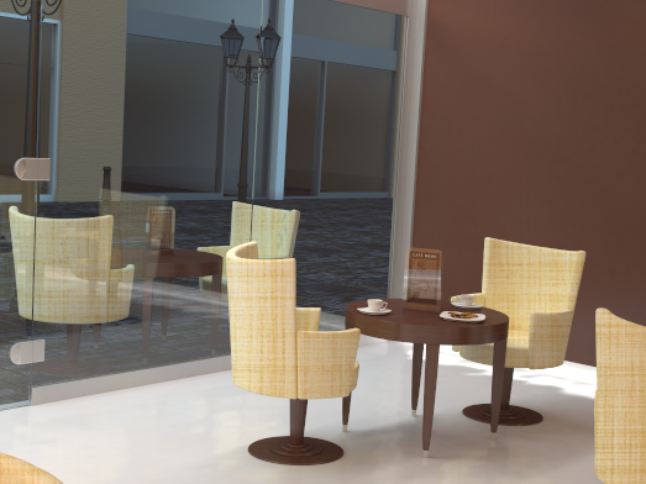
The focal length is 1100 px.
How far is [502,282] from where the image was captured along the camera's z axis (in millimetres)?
6667

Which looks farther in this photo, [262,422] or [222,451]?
[262,422]

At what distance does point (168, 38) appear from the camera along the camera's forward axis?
6.58 metres

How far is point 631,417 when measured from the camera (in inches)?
153

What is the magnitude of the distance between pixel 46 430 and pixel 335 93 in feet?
10.7

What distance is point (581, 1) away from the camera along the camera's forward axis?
7435 mm

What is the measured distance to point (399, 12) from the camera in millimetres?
8178

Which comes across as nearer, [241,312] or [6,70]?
[241,312]

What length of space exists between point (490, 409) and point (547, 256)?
1.15m

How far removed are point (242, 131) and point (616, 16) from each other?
2617mm

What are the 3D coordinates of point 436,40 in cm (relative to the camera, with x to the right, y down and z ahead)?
(86, -153, 826)

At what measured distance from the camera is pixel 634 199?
23.6 ft

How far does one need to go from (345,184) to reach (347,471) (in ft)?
10.2

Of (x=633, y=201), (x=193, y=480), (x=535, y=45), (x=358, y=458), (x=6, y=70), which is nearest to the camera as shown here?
(x=193, y=480)

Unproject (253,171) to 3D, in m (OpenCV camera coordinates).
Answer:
(-0.45, -0.47, 7.23)

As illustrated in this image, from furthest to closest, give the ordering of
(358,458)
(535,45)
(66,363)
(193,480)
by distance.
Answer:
(535,45)
(66,363)
(358,458)
(193,480)

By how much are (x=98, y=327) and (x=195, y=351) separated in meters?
0.80

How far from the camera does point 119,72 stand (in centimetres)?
634

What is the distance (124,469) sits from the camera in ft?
16.7

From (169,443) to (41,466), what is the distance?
679mm

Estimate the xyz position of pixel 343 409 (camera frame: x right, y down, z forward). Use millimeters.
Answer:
(114, 900, 5888)

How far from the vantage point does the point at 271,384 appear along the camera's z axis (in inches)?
203
